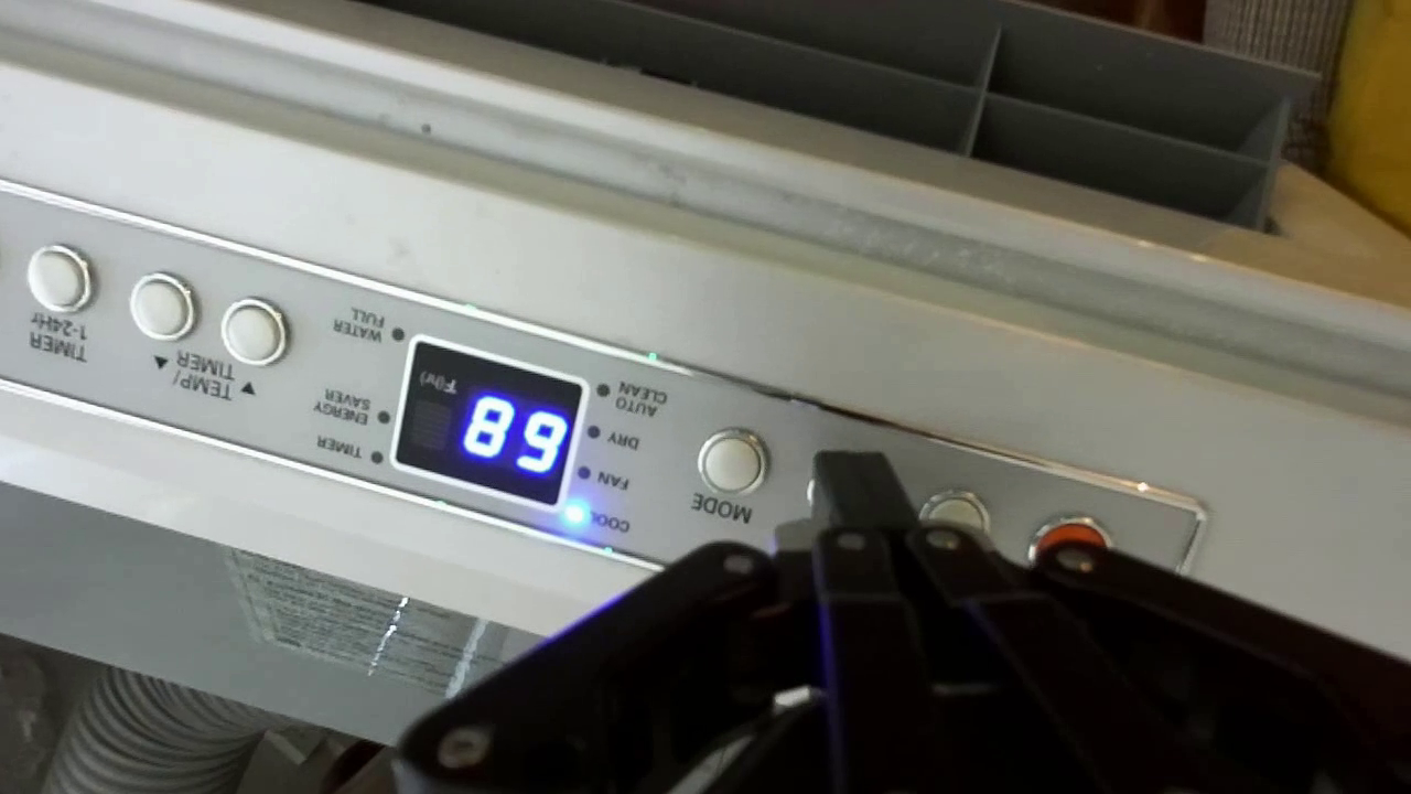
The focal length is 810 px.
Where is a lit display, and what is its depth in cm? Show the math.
Pixel: (492, 425)
Edge pixels: (403, 402), (573, 444)
Size in pixels = √((573 − 403)² + (444 − 402)²) = 175 px
Real size ≈ 4.1 cm
Depth = focal length × real size ÷ size in pixels = 810 × 4.1 ÷ 175 = 19.0 cm
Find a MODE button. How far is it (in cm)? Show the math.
Pixel: (731, 461)
Edge pixels: (699, 461), (766, 461)
Size in pixels = 766 − 699 = 67 px
Real size ≈ 1.5 cm
Depth = focal length × real size ÷ size in pixels = 810 × 1.5 ÷ 67 = 18.1 cm
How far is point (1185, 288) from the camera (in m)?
0.177
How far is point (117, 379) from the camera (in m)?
0.194
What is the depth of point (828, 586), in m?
0.112
